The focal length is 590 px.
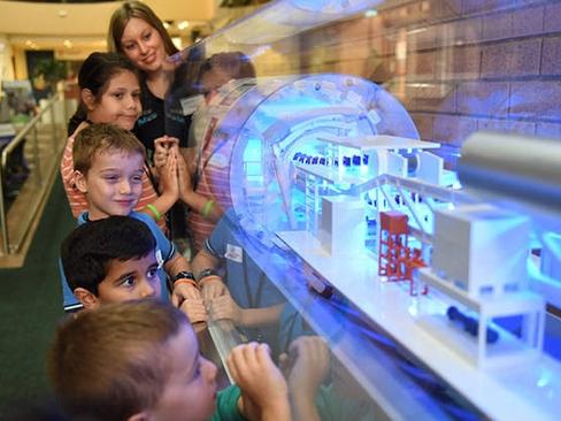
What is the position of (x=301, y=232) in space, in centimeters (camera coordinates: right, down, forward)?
(4, 5, 122)

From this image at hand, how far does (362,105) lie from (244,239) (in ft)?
1.47

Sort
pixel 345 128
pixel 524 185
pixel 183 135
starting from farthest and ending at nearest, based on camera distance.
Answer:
pixel 183 135, pixel 345 128, pixel 524 185

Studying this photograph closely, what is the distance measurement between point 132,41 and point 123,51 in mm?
58

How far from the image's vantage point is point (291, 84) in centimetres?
152

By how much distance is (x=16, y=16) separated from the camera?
18.7 m

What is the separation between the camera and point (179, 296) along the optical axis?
1.52m

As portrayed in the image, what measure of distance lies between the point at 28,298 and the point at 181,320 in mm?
3625

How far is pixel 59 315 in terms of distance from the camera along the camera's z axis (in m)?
3.81

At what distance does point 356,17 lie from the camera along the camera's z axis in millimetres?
2121

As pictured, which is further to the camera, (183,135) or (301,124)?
(183,135)

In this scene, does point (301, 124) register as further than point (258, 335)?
Yes

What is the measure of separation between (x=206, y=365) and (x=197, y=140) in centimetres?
109

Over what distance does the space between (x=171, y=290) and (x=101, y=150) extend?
0.43 m

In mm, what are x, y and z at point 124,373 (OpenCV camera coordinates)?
(-219, 228, 828)

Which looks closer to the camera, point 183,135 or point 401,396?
point 401,396

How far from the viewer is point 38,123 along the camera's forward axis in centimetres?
775

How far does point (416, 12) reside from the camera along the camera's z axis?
2197 mm

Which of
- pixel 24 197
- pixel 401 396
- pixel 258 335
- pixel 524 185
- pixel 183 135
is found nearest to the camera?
pixel 524 185

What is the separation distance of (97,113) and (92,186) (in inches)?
19.1

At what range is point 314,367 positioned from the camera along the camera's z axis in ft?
2.95

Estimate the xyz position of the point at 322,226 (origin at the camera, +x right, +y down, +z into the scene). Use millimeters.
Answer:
(78, 29, 1098)

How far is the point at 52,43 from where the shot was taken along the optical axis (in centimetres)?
2158
